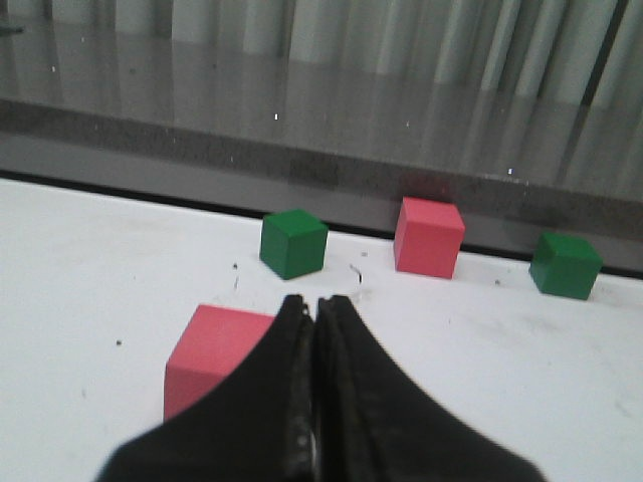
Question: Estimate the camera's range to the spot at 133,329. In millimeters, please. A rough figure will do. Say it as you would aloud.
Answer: three hundred ninety-two millimetres

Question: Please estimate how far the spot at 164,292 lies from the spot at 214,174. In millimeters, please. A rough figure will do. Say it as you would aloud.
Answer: one hundred eighty-six millimetres

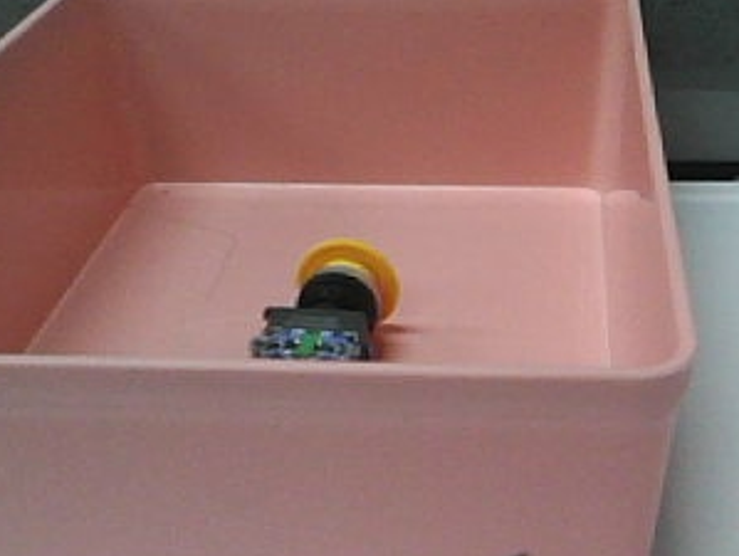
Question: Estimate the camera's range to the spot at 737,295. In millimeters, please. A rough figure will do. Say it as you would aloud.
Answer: four hundred eighty-two millimetres

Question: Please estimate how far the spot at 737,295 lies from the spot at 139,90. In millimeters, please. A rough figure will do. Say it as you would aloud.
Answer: two hundred eighty-four millimetres

